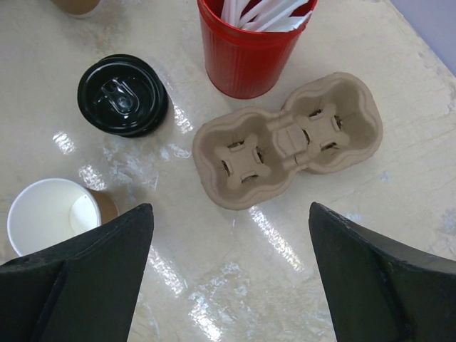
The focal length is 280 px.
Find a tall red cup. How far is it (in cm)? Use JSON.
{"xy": [246, 60], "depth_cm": 27.6}
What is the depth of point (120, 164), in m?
0.367
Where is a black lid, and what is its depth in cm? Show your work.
Position in the image: (122, 96)
Edges: (98, 62), (145, 133)
Apparent span = √((145 − 98)² + (133 − 62)²) = 85 px
Real span ≈ 9.4 cm
Depth = focal length × real span / apparent span = 280 × 9.4 / 85 = 31.0 cm
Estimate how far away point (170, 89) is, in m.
0.377
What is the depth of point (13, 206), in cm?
26.8
